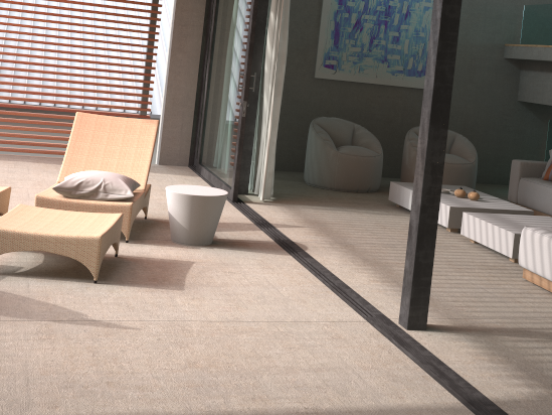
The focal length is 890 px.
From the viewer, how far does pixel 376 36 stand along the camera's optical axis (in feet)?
37.6

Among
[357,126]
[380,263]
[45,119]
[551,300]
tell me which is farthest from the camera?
[45,119]

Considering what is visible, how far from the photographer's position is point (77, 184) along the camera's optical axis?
264 inches

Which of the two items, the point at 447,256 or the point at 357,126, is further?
the point at 357,126

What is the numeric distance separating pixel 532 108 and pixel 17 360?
9.59m

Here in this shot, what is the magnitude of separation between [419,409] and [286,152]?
24.9ft

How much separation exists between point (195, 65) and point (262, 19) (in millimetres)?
2130

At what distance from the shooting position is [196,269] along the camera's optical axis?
20.2 ft

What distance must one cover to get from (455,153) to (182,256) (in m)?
5.30

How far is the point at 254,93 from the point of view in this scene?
9134 millimetres

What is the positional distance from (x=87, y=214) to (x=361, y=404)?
2822 mm

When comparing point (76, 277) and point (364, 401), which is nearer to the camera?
point (364, 401)

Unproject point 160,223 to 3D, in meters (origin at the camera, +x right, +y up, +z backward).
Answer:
(-0.95, -0.12, -7.57)

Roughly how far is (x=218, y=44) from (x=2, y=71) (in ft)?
17.3

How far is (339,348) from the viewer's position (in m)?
4.80

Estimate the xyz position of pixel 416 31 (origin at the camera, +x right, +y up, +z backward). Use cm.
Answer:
(187, 232, -1160)

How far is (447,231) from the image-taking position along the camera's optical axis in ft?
27.5

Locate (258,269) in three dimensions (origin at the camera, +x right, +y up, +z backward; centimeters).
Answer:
(-11, -42, -631)

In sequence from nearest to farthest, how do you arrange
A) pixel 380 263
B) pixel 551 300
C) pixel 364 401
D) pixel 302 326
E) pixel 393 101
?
pixel 364 401, pixel 302 326, pixel 551 300, pixel 380 263, pixel 393 101

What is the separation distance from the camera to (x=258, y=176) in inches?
365

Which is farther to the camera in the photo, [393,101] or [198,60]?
[393,101]

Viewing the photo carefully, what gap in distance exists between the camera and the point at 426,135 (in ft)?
16.3

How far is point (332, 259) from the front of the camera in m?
6.74
